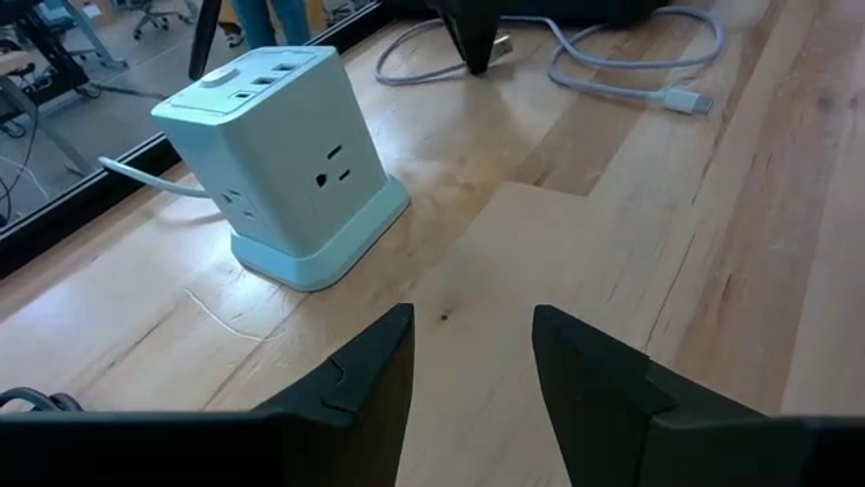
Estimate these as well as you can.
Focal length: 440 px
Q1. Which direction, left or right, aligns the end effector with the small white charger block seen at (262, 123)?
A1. left

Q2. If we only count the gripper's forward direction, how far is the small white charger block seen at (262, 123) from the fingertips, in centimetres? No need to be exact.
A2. 8

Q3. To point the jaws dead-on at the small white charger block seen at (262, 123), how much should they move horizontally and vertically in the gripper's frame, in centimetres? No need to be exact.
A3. left 8 and up 4

